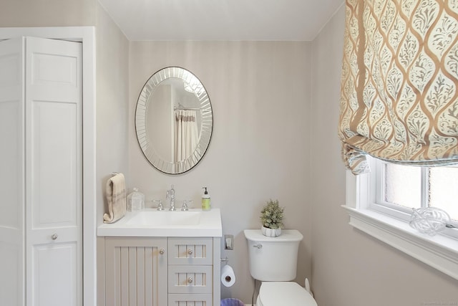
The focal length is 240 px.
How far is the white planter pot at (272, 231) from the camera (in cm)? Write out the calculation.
Edge pixels: (261, 229), (281, 231)
Actual size ≈ 15.5 cm
Size in the image = √((281 - 261)² + (231 - 229)²) = 20 px
Depth = focal length · actual size / size in the image = 240 · 15.5 / 20 = 186.0 cm
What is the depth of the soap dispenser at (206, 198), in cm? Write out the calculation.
Edge pixels: (206, 186), (206, 210)
Actual size ≈ 19.3 cm
Size in the image = 210 - 186 = 24 px
Depth = focal length · actual size / size in the image = 240 · 19.3 / 24 = 193.0 cm
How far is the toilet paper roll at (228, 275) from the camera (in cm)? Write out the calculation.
Edge pixels: (228, 264), (228, 287)
Actual size ≈ 16.7 cm
Size in the image = 287 - 264 = 23 px
Depth = focal length · actual size / size in the image = 240 · 16.7 / 23 = 174.3 cm
